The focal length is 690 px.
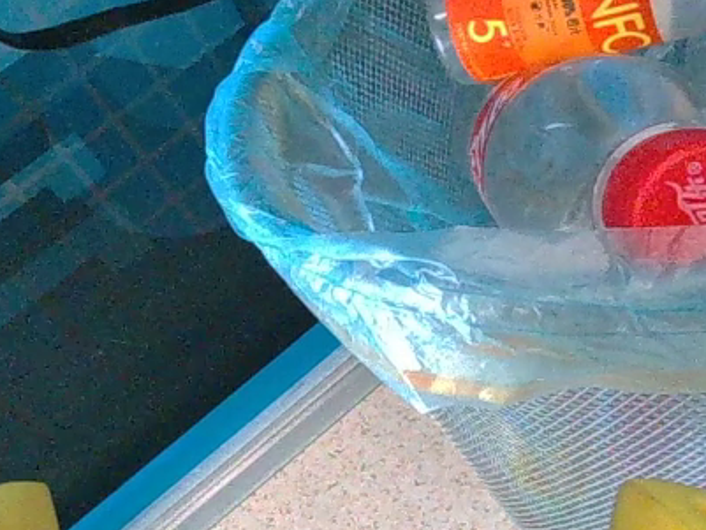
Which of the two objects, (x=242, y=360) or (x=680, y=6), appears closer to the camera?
(x=680, y=6)

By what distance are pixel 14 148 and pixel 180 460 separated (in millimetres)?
275

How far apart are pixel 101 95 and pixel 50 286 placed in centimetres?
13.1

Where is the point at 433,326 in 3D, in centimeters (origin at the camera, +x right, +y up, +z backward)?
(1.7, -1.3, -14.9)

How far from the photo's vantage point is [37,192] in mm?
418

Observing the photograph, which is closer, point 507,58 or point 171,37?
point 507,58

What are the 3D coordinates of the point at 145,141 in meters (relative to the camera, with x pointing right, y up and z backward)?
(-0.135, 0.080, -0.441)

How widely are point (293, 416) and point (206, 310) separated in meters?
0.104

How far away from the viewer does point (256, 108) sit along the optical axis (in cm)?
22.6

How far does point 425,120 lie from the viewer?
0.274 m

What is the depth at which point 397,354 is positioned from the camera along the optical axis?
0.159 m

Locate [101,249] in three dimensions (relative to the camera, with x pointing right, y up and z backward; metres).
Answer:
(-0.170, 0.011, -0.457)

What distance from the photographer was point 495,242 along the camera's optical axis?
0.145 m

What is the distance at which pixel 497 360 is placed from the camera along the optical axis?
14.6cm

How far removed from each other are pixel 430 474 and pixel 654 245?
337mm

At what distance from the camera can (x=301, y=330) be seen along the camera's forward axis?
22.89 inches

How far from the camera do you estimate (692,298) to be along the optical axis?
126mm

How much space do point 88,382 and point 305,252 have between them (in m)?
0.385

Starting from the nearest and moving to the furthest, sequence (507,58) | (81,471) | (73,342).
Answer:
(507,58), (73,342), (81,471)

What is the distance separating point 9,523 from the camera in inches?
3.10

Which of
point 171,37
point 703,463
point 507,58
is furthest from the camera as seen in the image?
point 171,37

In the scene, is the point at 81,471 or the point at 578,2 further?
the point at 81,471

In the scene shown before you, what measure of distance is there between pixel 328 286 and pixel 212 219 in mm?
342
